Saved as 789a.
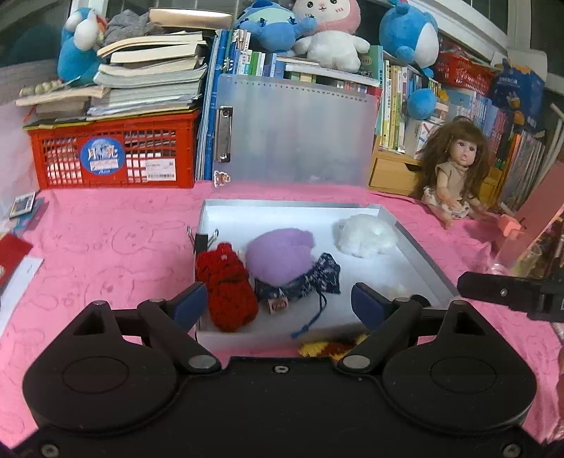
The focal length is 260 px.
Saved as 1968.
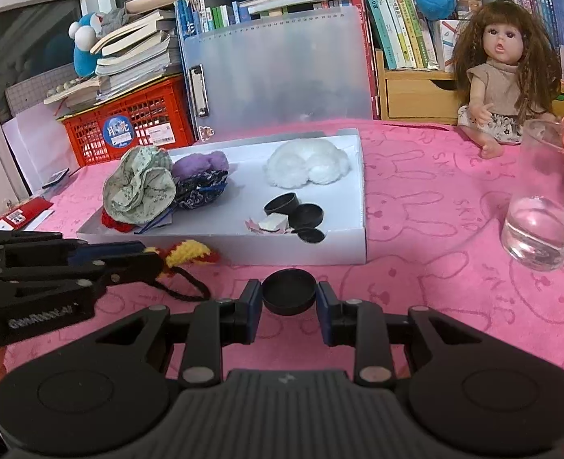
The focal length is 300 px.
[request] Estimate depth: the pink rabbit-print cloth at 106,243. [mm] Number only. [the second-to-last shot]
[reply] 306
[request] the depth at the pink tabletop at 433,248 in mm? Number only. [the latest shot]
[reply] 222
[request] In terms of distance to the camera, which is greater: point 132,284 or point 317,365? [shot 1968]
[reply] point 132,284
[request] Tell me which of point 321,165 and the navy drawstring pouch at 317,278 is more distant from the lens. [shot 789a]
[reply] point 321,165
